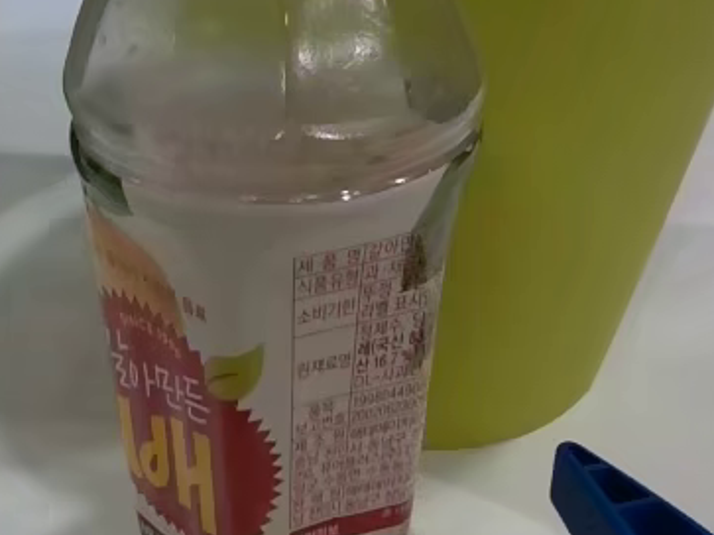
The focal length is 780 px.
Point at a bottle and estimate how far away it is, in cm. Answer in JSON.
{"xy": [274, 107], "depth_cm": 10.0}
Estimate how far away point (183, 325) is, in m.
0.118
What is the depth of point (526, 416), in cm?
24.6
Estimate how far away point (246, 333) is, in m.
0.115
